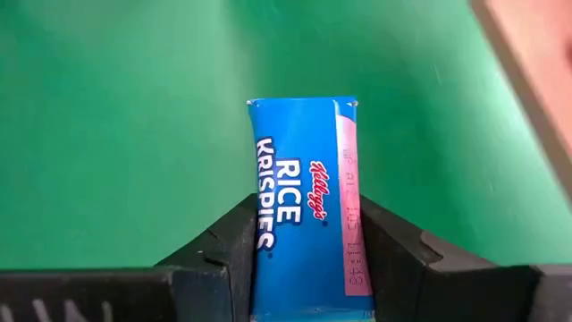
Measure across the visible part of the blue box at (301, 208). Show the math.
Real size ~ 3.0 cm
Endpoints: (259, 209), (360, 208)
Size in pixels = sqrt((360 - 259)**2 + (209 - 208)**2) = 101 px
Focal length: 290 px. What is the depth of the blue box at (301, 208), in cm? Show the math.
Distance = focal length * real size / size in pixels = 290 * 3.0 / 101 = 8.6 cm
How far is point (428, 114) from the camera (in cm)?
28.8
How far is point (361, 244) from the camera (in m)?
0.084
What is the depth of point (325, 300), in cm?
7.8
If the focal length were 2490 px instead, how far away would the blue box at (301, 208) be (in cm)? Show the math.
Distance = focal length * real size / size in pixels = 2490 * 3.0 / 101 = 74.0 cm
